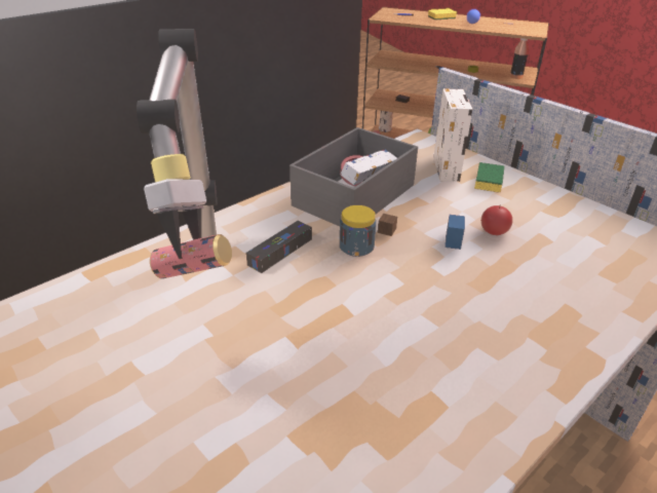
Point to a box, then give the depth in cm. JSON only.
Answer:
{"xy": [452, 135], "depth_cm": 149.8}

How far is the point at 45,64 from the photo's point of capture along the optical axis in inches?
50.35

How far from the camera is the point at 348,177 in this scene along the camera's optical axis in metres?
1.38

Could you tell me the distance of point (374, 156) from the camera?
145.8cm

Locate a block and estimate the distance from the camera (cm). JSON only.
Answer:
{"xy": [387, 224], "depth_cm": 133.7}

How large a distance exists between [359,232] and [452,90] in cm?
59.1

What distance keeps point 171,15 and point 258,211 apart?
55.3cm

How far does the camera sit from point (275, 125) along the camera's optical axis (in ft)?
6.03

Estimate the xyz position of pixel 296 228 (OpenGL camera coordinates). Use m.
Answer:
(-0.077, 0.043, -1.306)

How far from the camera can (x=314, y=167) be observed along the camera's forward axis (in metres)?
1.47

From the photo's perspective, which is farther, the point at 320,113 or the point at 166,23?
the point at 320,113

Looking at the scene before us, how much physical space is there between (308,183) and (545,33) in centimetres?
147.8

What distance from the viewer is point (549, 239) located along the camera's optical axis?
4.428ft

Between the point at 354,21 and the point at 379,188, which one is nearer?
the point at 379,188

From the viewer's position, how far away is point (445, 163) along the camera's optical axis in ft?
5.08

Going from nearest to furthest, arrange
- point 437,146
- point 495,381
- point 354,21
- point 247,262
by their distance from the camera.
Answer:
point 495,381 → point 247,262 → point 437,146 → point 354,21

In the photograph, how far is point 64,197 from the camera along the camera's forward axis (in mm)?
1452

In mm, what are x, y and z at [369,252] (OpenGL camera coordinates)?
(94, -13, -1281)

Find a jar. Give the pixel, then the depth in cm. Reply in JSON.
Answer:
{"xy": [357, 230], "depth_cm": 123.5}

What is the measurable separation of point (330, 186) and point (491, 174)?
50.7cm
